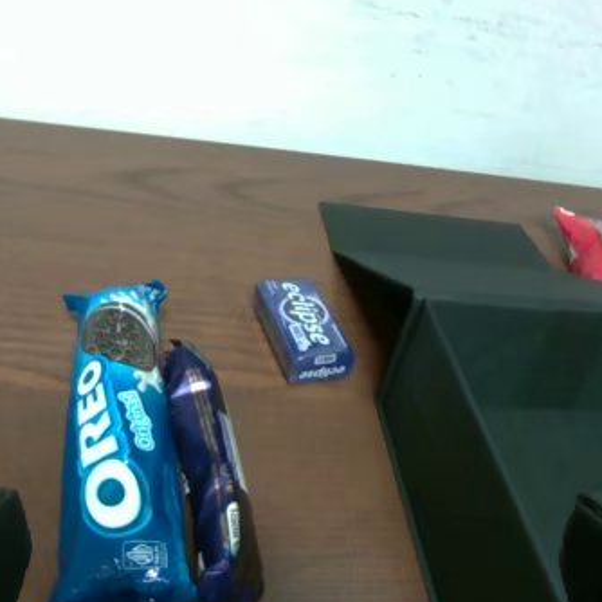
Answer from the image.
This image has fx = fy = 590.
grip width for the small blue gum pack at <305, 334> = 4.0 centimeters
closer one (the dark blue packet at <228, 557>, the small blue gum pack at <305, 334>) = The dark blue packet
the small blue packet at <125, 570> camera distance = 21.0 centimeters
